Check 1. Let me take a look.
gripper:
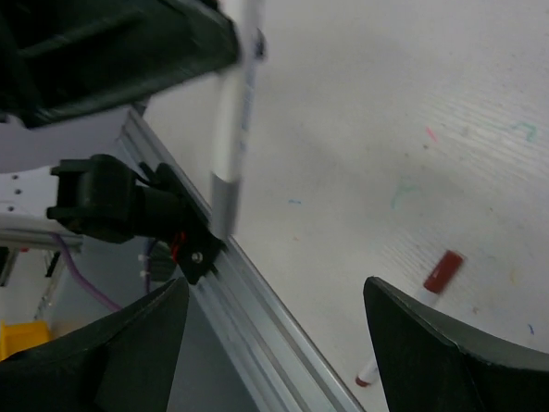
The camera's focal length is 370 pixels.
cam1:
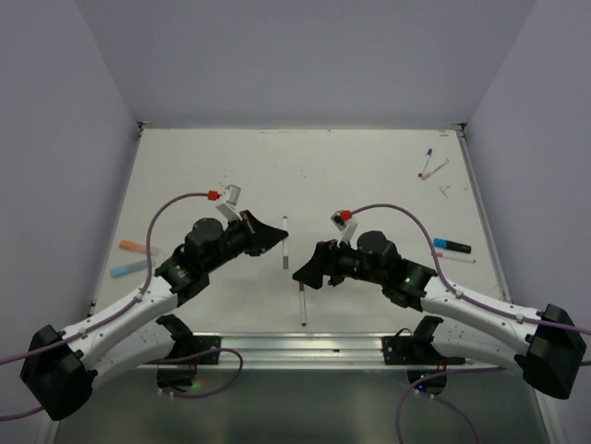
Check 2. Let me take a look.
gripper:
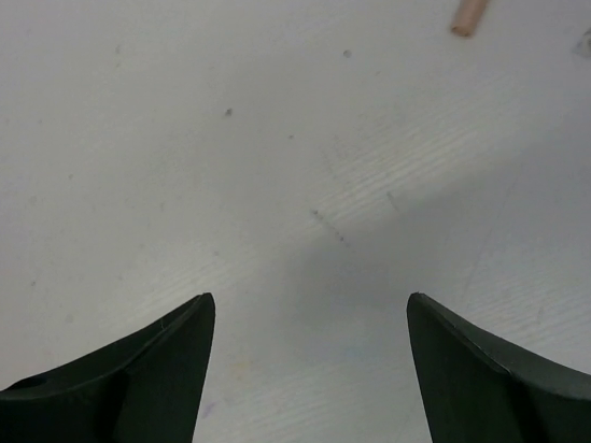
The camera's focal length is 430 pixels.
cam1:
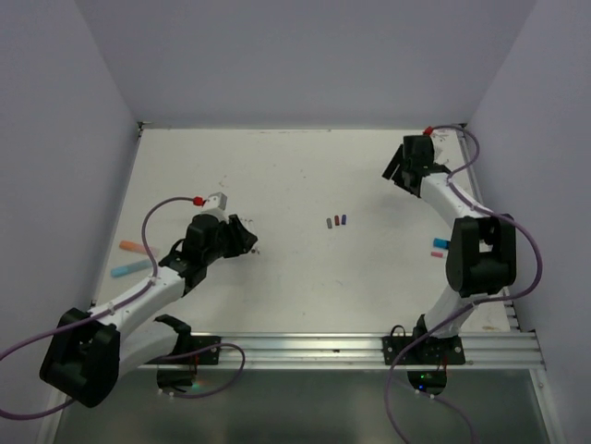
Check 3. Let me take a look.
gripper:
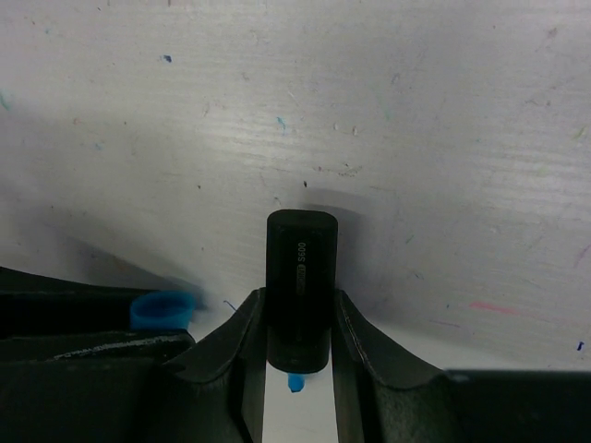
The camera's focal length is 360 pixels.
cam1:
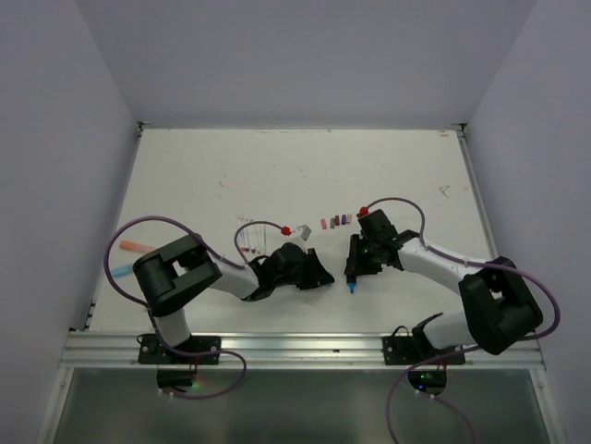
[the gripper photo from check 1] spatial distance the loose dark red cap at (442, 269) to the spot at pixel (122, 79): 9 inches.
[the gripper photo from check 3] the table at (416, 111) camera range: 4 inches.
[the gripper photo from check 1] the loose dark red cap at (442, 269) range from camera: 10 inches.
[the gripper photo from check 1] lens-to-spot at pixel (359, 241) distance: 12 inches.
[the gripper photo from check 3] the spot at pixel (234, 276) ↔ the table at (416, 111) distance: 4 inches.
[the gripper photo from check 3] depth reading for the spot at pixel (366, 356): 3 inches.
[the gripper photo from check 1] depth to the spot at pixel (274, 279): 14 inches.
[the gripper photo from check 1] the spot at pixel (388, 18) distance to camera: 13 inches.
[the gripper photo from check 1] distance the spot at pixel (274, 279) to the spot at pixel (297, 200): 3 inches.
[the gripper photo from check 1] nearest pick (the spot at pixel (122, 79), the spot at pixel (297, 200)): The spot at pixel (122, 79).
